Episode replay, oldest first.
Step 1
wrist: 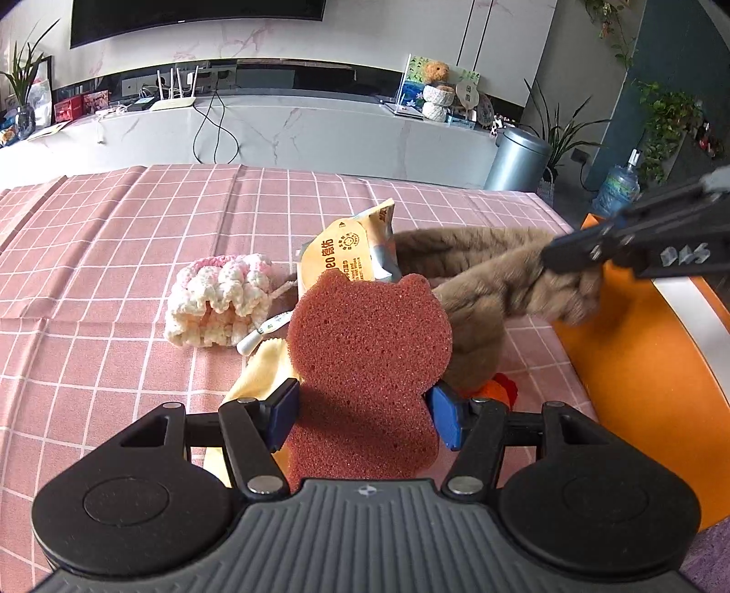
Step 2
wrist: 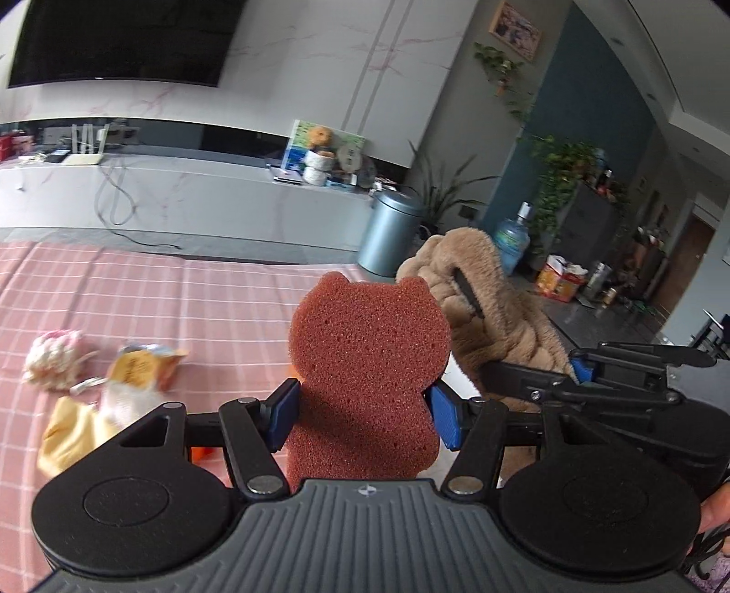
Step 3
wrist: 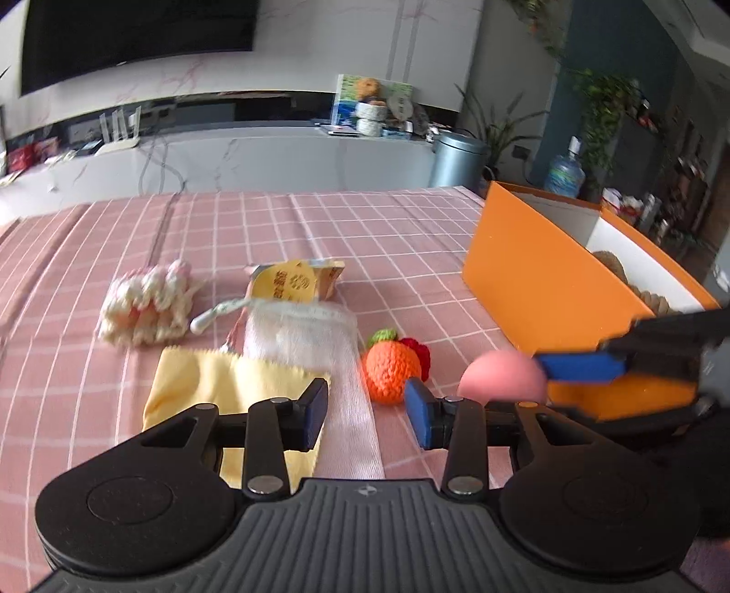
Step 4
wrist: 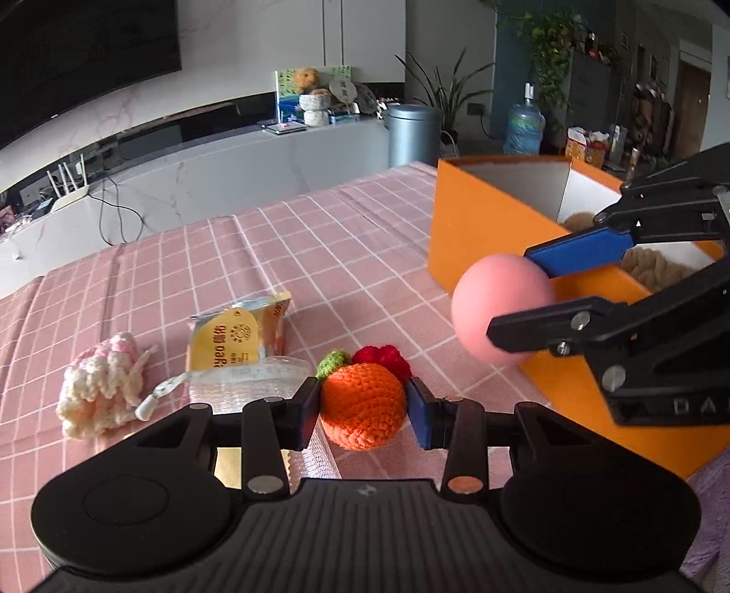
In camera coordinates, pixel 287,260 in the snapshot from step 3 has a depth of 13.6 inches.
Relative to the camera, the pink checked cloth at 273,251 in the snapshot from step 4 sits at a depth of 14.5 inches.
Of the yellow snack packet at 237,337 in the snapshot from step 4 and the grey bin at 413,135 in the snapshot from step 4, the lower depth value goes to the yellow snack packet.
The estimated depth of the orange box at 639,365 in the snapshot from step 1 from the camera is 7.9 inches.
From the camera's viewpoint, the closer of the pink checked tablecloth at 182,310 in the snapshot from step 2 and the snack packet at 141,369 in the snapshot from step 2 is the snack packet.
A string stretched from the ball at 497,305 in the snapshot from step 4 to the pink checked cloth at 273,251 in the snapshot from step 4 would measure 11.5 inches.
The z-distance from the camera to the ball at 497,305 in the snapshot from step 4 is 5.1 inches.
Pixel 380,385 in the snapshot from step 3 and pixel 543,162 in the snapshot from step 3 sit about 99.9 inches from each other.
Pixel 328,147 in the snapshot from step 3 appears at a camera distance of 53.4 inches.
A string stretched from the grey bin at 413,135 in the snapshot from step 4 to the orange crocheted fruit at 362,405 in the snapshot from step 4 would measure 57.3 inches.
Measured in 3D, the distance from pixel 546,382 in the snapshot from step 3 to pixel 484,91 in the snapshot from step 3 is 81.0 inches.
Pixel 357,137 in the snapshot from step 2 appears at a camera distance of 65.1 inches.
